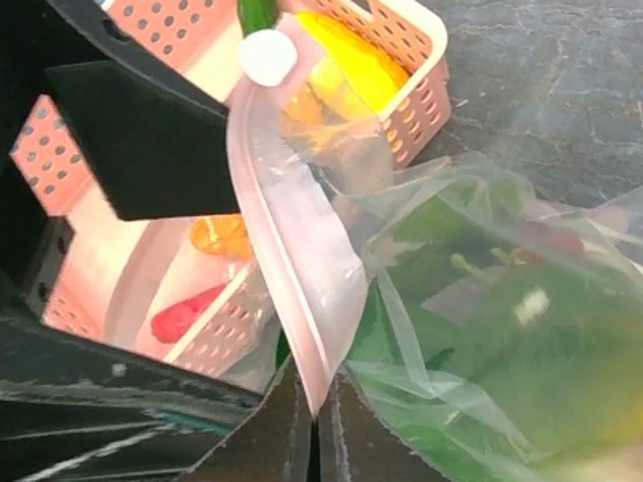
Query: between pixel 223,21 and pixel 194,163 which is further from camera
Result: Pixel 223,21.
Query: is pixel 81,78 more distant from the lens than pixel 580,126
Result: No.
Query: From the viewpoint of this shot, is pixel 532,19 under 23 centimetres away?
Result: No.
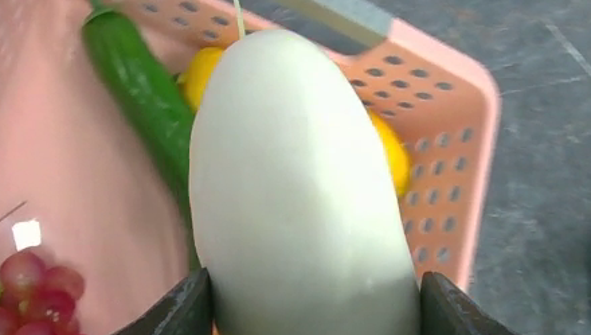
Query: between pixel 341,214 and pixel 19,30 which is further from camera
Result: Pixel 19,30.
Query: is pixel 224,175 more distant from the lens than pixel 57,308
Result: No.
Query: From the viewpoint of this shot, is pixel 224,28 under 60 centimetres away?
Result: Yes.
